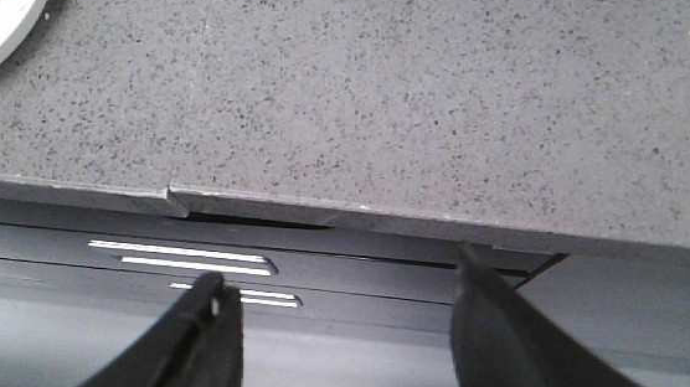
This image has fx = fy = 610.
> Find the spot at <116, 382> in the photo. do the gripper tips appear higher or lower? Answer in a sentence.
In the photo, the gripper tips appear higher than the spot at <116, 382>.
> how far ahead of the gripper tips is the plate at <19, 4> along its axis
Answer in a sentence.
Along the gripper's pointing direction, the plate at <19, 4> lies ahead of the fingertips by 245 millimeters.
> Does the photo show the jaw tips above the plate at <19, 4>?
No.
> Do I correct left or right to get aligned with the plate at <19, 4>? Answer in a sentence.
The side of the gripper that the plate at <19, 4> is on is the left.
